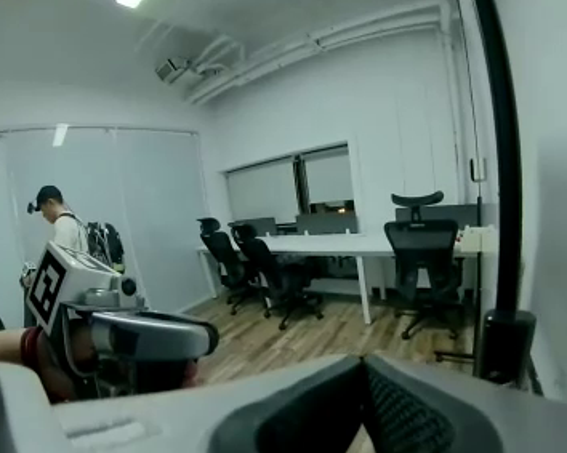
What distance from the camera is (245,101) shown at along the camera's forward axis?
10.322 ft

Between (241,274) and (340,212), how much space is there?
1.315 m

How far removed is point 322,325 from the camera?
2.202m

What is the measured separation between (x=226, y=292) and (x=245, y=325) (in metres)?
1.151

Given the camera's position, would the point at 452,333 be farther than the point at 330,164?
No

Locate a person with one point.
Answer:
(60, 220)

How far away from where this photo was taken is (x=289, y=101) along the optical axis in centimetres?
274.0

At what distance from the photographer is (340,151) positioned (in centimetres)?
257.2

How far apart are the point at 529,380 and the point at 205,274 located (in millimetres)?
3665

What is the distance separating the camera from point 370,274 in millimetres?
2487

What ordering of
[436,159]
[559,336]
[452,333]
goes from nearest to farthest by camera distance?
[559,336] → [452,333] → [436,159]

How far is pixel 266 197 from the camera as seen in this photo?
3.362 metres

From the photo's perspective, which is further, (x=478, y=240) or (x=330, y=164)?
(x=330, y=164)

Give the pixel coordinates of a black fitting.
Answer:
(505, 344)

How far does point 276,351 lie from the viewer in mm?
1961

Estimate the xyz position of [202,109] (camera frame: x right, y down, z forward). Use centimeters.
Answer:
(-122.5, -165.7, 345.9)

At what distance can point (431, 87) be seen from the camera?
1.742 metres

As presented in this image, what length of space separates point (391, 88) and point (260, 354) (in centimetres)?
270.3

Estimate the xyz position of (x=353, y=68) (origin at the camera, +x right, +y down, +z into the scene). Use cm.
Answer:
(61.3, -164.4, 218.5)
